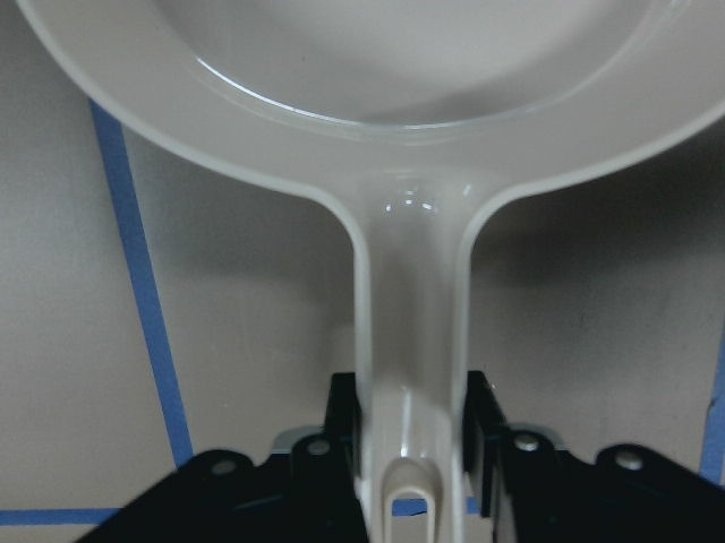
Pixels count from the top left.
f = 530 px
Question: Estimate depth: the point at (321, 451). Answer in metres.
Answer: Approx. 0.108 metres.

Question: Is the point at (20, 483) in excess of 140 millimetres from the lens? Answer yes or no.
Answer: Yes.

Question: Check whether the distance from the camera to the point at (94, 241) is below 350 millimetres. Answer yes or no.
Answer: Yes.

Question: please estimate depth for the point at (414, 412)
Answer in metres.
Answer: Approx. 0.152 metres.

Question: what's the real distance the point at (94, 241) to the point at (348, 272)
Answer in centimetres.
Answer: Approx. 9.9 centimetres.

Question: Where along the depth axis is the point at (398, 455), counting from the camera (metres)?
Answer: Approx. 0.150 metres.

